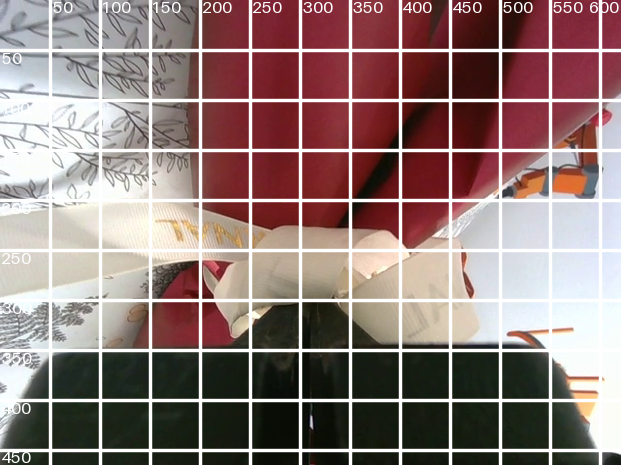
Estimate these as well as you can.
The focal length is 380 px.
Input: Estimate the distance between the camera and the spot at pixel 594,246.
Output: about 0.583 m
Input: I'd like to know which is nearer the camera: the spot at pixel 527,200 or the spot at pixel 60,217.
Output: the spot at pixel 60,217
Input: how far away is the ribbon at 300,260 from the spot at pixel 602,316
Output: about 0.677 m
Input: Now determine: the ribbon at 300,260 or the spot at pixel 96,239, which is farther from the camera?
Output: the spot at pixel 96,239
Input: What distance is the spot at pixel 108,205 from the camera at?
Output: about 0.128 m
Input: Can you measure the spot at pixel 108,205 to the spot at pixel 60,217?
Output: about 0.015 m
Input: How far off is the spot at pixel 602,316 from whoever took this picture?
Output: about 0.588 m
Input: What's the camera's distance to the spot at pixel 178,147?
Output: about 0.134 m
